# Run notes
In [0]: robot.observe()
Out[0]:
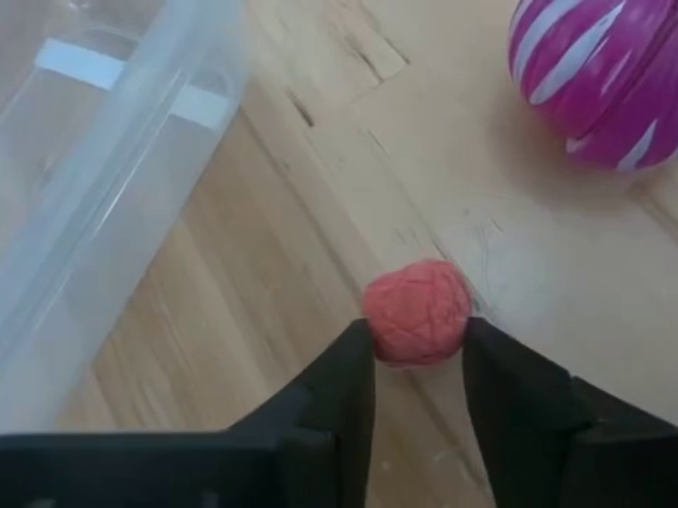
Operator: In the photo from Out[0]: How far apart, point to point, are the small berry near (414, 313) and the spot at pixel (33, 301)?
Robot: 7.6 cm
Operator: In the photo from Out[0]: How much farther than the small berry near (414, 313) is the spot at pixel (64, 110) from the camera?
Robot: 7.3 cm
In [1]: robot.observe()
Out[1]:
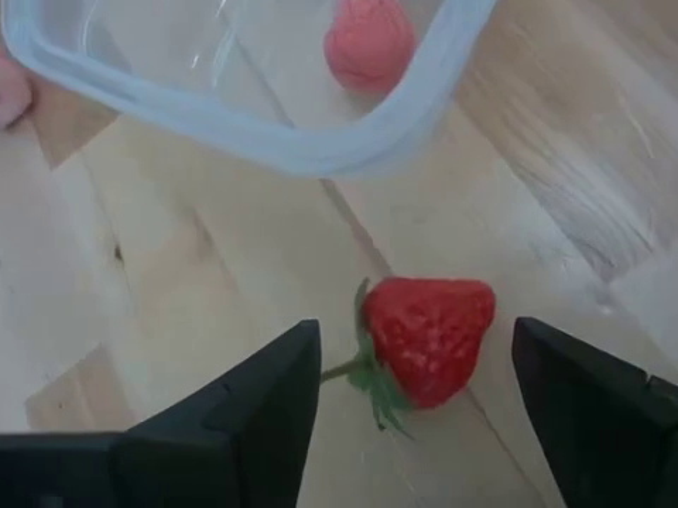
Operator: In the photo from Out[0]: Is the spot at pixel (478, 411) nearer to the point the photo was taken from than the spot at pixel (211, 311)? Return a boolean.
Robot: True
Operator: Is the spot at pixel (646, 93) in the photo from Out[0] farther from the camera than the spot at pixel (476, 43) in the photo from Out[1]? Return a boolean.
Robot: False
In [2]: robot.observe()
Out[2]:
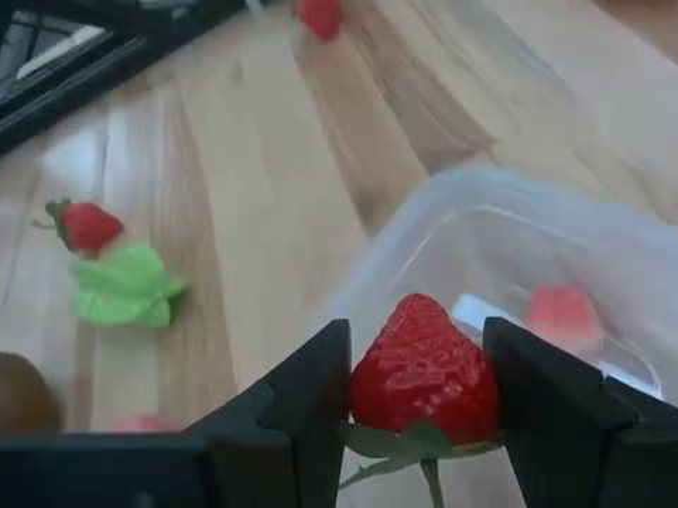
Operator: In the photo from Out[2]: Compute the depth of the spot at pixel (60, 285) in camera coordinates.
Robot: 33.1 cm
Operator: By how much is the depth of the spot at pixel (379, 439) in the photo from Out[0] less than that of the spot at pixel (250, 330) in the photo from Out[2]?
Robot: 12.5 cm
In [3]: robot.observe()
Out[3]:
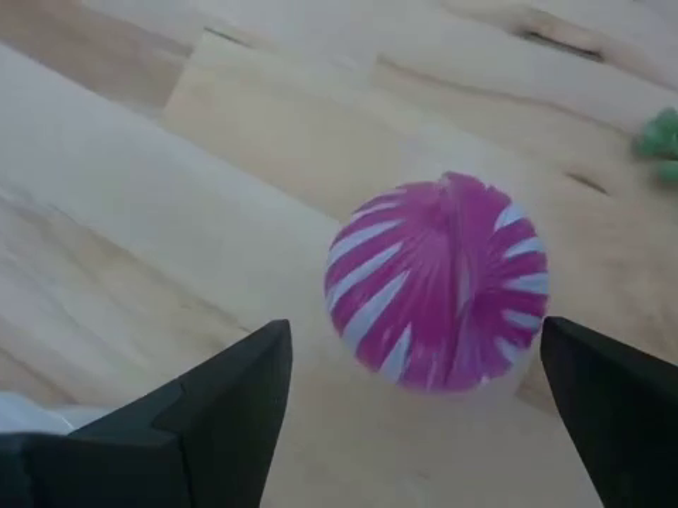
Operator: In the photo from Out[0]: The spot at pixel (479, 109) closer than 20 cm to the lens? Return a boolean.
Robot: True
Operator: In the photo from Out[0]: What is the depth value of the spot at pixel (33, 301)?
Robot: 9.5 cm
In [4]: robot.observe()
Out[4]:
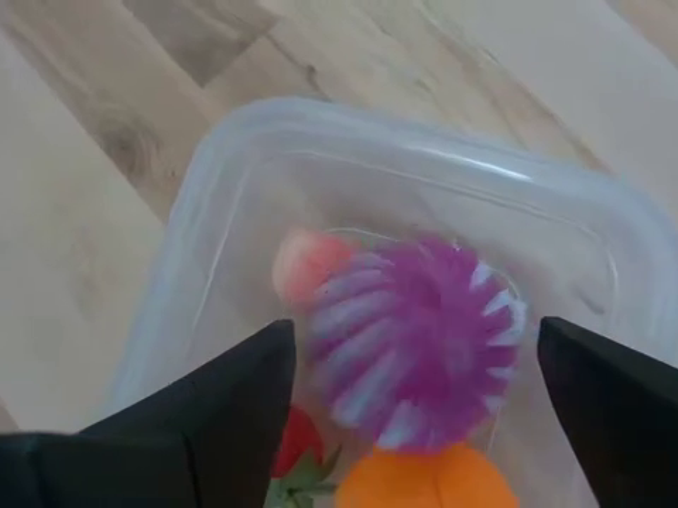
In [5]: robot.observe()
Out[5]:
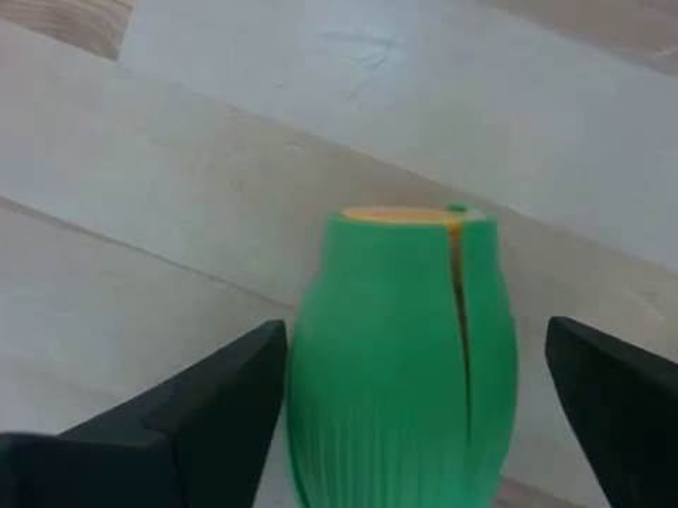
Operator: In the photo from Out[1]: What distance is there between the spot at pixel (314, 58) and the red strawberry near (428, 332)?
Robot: 10.2 cm
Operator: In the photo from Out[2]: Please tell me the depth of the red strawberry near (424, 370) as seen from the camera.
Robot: 8.5 cm
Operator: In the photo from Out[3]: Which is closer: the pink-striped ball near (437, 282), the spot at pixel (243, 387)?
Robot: The spot at pixel (243, 387)
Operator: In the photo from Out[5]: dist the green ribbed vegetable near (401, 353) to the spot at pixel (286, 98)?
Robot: 7.2 cm
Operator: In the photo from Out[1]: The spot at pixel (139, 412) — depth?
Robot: 15.1 cm
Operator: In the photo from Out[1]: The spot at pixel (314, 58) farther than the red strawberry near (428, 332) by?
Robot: 5.4 cm
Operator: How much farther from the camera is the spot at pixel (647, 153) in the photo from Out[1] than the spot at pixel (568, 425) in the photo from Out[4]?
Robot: 2.4 cm
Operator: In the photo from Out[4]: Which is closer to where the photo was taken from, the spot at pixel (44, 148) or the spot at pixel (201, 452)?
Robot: The spot at pixel (201, 452)
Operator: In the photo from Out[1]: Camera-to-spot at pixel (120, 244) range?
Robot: 16.7 cm
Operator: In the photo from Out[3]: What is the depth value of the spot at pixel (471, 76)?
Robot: 14.1 cm
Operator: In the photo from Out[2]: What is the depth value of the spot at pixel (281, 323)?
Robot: 23.5 cm
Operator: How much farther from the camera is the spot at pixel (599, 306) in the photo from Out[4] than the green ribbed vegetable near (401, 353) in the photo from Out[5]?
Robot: 7.2 cm
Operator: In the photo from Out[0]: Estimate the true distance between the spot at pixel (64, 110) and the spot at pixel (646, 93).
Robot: 18.0 cm
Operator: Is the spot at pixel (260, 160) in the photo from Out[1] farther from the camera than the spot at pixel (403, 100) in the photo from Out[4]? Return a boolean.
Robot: False
